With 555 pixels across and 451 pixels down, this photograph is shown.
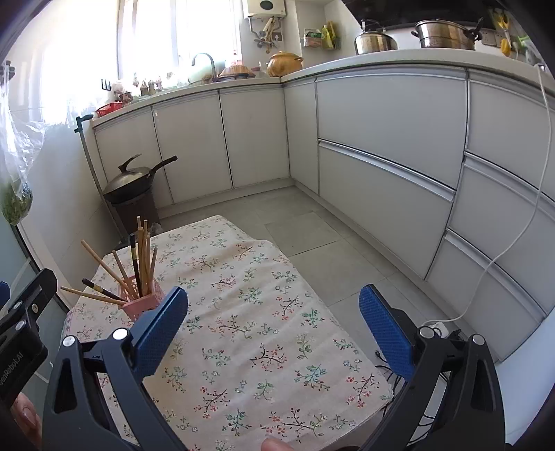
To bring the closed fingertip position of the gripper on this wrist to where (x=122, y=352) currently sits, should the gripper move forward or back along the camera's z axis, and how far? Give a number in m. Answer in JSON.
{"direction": "back", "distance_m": 0.077}

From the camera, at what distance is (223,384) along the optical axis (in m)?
0.25

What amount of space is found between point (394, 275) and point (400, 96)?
64.0 cm

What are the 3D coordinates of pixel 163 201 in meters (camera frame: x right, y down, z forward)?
(-0.712, -0.183, 1.235)

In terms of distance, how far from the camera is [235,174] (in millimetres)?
1332

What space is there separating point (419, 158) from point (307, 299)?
50.0cm

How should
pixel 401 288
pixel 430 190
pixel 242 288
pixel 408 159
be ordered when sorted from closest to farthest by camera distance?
pixel 242 288
pixel 430 190
pixel 408 159
pixel 401 288

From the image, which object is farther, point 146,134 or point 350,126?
point 146,134

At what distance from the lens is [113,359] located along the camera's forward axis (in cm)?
4.8

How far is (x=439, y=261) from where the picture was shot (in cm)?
49.9

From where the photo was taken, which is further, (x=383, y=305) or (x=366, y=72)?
(x=366, y=72)

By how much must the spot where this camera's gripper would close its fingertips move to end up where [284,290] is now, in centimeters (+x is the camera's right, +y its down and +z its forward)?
(1.9, 8.3, 28.0)

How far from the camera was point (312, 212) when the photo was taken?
3.945 feet

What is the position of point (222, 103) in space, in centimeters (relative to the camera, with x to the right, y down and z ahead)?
(-30.2, -73.7, 107.0)

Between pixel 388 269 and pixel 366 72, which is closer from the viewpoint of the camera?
pixel 366 72

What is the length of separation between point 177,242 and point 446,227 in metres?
0.77

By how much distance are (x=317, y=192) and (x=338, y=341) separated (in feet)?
3.17

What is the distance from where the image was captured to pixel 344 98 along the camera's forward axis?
69.5cm

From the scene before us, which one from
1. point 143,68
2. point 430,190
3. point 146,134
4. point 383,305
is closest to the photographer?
point 383,305

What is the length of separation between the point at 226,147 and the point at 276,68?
1.944 ft

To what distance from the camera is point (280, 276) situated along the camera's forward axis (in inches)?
17.40

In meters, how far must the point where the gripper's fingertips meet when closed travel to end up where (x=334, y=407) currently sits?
0.23

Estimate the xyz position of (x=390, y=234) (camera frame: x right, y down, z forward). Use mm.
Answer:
(428, 19, 708)

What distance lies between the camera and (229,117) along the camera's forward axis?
3.692ft

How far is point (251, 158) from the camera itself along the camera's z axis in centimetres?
131.2

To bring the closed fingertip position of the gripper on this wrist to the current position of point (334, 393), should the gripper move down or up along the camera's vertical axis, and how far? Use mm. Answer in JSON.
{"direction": "down", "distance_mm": 193}

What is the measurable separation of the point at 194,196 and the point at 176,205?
137mm
